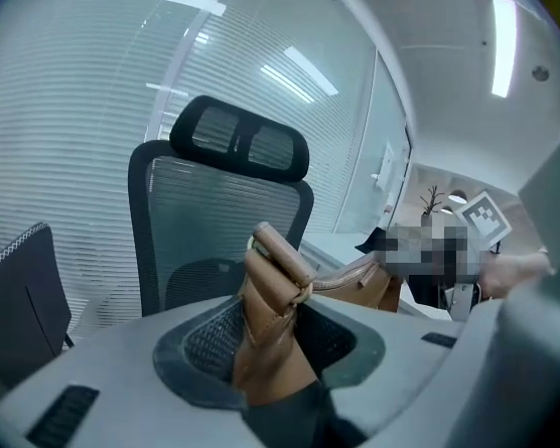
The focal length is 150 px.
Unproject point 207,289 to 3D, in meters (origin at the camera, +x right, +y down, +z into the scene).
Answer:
(-0.190, 0.177, 0.363)

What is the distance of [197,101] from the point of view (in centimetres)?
25.5

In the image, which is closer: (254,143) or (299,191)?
(254,143)

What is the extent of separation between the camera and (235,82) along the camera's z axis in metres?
0.386

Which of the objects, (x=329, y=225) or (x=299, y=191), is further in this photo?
(x=329, y=225)

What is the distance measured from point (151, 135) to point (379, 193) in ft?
6.217

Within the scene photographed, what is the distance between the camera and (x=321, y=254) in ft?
2.223

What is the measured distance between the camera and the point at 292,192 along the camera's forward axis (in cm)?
49.1

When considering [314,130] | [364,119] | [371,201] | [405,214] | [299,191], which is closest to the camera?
[299,191]

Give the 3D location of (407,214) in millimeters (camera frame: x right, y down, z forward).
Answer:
(2445, -164, 2471)

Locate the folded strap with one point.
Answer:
(269, 307)

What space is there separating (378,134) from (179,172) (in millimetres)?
1498

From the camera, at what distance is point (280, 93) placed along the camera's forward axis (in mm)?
496

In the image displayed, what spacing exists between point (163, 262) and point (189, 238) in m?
0.089

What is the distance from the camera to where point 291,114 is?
1.855 feet

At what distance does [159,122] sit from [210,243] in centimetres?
38.6

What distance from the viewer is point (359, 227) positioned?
4.688 feet

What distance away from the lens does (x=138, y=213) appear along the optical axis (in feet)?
0.861
